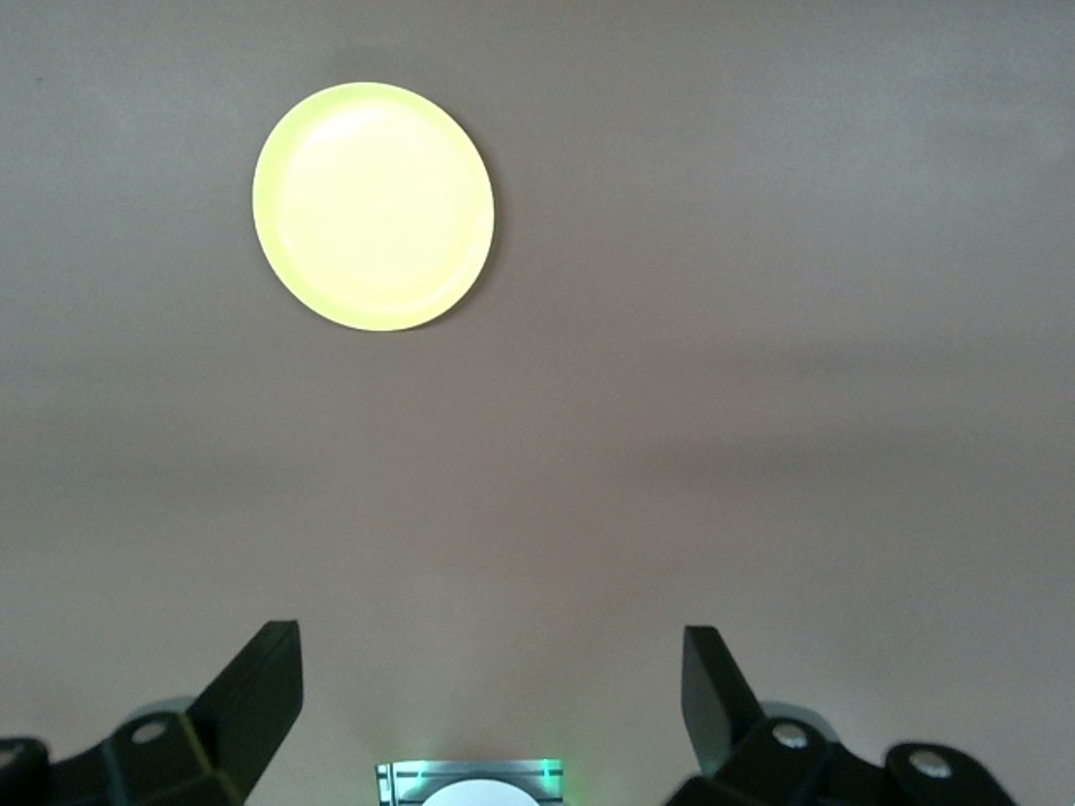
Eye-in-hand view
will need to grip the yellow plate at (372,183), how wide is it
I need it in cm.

18.4 centimeters

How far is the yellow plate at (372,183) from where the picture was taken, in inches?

19.9 inches

